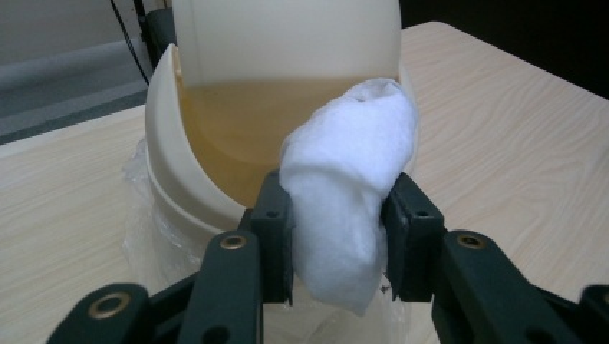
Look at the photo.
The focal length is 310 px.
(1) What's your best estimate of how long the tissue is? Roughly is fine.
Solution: roughly 7 cm
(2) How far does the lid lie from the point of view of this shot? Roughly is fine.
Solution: roughly 11 cm
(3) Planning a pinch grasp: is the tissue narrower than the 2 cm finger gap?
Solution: no
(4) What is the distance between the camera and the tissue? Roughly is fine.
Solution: roughly 8 cm
